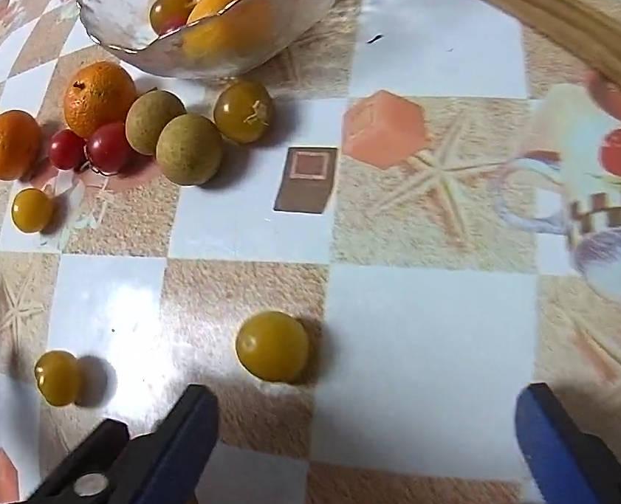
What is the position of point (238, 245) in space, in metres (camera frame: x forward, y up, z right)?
(0.160, 0.002, -0.026)

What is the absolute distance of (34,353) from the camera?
0.182 metres

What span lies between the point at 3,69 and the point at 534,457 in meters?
0.397

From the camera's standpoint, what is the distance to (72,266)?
0.610ft

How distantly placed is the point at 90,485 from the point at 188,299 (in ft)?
0.298

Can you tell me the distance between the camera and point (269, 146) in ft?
0.547

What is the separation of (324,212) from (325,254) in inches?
0.58

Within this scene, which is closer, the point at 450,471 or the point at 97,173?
the point at 450,471

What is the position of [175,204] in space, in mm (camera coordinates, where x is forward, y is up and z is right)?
(174, 19, -54)

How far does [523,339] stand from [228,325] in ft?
0.314

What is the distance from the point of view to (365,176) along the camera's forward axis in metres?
0.151

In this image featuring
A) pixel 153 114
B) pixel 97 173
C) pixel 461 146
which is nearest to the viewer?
pixel 461 146

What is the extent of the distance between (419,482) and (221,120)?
13.7 cm

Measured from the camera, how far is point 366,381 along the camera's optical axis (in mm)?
133

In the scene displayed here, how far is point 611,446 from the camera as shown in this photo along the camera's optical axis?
4.06 inches

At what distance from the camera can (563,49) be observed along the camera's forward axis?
0.140 metres

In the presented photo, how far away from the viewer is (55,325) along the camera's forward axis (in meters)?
0.181

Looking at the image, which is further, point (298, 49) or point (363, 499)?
point (298, 49)

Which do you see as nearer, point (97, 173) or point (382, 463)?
point (382, 463)

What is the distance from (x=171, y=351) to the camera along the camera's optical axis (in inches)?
6.20

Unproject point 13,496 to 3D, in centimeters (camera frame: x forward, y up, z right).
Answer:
(17.0, -11.9, -15.6)

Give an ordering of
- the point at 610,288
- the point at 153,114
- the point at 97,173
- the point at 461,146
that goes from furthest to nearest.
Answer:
the point at 97,173
the point at 153,114
the point at 461,146
the point at 610,288

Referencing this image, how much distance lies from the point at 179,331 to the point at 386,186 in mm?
89
